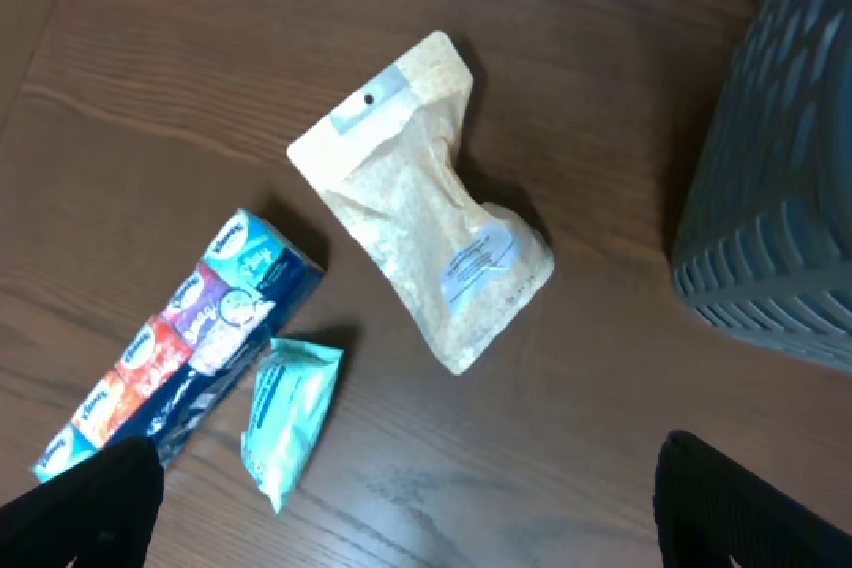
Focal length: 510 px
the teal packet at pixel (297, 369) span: 0.114 m
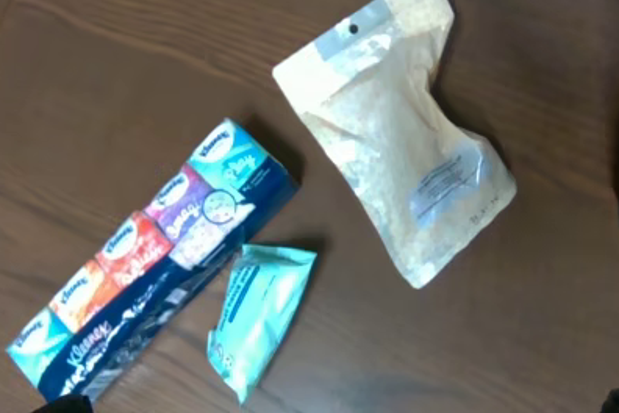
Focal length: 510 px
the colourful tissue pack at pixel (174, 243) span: 0.263 m
